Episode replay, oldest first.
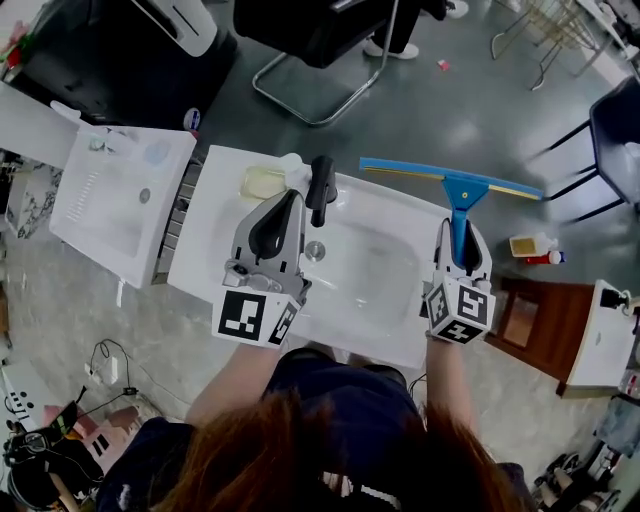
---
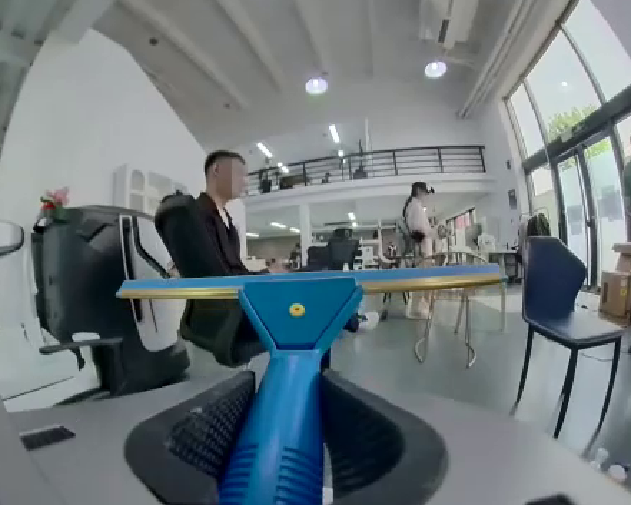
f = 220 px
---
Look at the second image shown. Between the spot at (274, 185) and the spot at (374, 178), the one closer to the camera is the spot at (374, 178).
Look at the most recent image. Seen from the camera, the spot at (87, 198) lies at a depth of 1.5 meters.
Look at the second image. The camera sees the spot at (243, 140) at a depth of 6.5 meters.
